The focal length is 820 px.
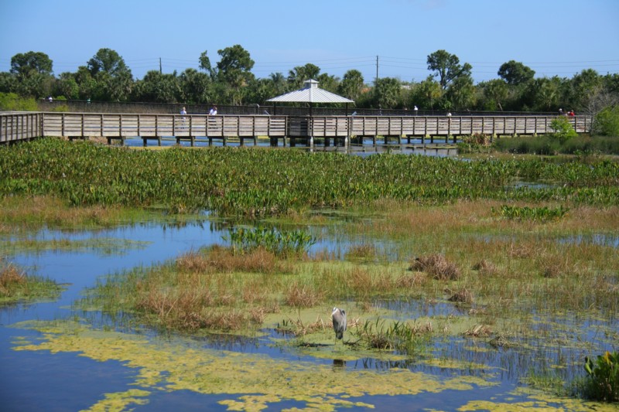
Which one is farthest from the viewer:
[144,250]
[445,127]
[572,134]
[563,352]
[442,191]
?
[445,127]

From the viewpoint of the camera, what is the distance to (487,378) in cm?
902

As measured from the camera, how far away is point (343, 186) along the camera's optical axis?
973 inches

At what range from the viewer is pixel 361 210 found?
73.4 feet

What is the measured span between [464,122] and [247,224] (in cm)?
4633

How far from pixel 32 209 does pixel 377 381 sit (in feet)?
45.1

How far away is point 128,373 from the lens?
9.04 m

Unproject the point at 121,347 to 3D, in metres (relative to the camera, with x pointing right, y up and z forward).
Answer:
(-2.28, -1.71, 9.89)

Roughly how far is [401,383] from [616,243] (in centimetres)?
1025

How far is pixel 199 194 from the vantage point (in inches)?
942

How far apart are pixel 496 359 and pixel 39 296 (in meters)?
6.87

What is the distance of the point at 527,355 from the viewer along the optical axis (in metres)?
9.76

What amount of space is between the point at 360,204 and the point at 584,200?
6.51 meters

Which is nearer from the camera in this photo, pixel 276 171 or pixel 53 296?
pixel 53 296

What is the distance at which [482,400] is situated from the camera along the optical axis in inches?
329

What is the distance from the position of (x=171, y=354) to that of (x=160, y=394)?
126cm

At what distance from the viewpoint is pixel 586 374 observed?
357 inches

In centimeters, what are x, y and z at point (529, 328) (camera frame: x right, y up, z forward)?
(292, -162, 1085)

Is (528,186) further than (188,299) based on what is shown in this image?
Yes

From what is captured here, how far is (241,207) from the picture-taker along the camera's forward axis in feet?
69.8

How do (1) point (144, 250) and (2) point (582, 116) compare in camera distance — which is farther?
(2) point (582, 116)

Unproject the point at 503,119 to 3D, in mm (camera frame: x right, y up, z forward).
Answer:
(15282, 6833, 64500)

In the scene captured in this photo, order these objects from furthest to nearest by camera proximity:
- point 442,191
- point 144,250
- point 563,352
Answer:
point 442,191
point 144,250
point 563,352
